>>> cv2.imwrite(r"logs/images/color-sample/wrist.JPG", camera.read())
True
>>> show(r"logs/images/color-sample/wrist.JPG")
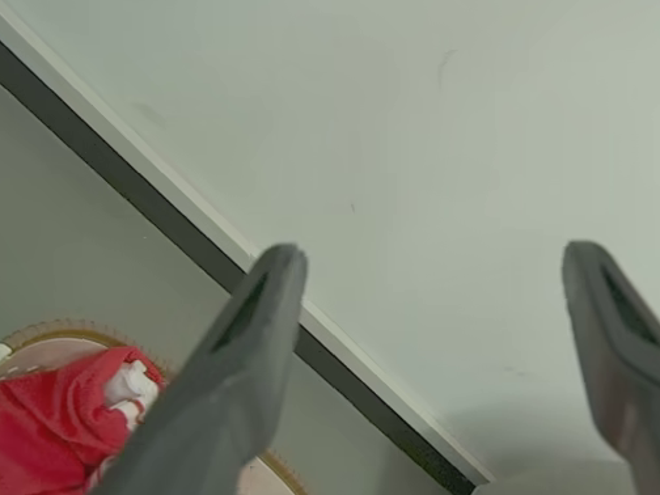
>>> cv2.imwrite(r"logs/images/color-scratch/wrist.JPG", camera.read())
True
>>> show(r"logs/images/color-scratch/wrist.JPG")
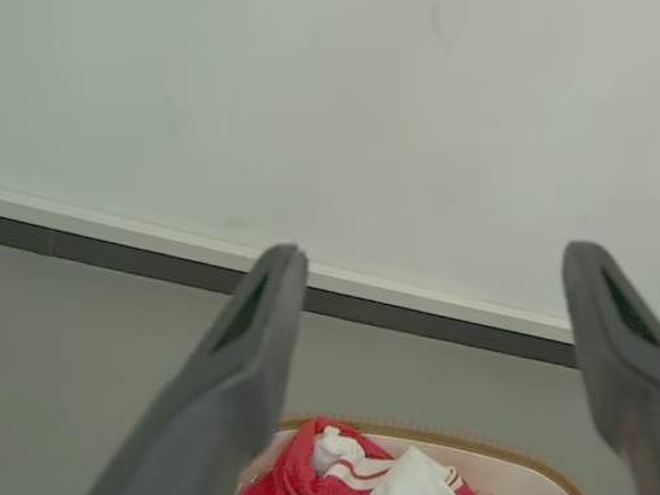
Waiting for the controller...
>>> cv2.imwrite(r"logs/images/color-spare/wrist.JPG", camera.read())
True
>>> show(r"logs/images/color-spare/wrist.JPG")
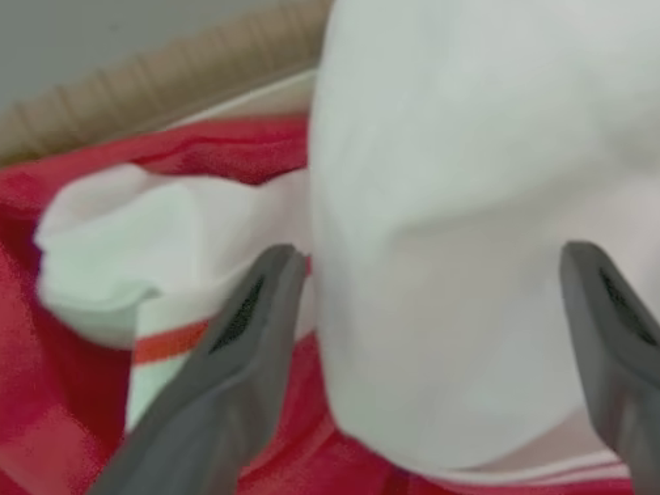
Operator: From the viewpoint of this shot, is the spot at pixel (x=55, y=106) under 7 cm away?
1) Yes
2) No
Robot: 2) No
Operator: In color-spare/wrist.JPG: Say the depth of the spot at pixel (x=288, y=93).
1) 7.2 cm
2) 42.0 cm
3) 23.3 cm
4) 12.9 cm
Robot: 4) 12.9 cm
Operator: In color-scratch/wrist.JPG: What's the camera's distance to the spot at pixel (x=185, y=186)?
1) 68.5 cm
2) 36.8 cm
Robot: 1) 68.5 cm
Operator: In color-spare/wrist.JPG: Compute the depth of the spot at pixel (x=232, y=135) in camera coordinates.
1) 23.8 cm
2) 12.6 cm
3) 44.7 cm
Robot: 2) 12.6 cm
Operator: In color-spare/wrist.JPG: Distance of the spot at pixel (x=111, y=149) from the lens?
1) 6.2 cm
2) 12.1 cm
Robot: 2) 12.1 cm
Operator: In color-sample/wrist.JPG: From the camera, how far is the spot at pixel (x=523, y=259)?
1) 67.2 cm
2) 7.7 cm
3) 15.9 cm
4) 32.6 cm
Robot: 1) 67.2 cm
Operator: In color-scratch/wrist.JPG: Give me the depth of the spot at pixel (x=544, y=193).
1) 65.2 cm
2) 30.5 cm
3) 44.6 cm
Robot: 1) 65.2 cm
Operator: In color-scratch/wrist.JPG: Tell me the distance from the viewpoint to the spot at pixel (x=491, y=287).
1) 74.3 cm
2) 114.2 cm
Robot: 1) 74.3 cm
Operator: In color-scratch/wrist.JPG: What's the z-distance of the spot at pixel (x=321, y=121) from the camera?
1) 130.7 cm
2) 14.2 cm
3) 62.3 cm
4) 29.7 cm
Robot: 3) 62.3 cm
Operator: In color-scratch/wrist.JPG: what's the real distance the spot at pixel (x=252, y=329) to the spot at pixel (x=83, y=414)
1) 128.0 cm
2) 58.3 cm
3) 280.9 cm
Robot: 2) 58.3 cm
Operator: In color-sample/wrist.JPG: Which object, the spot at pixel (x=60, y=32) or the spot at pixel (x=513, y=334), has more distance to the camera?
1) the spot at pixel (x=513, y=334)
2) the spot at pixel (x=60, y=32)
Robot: 1) the spot at pixel (x=513, y=334)
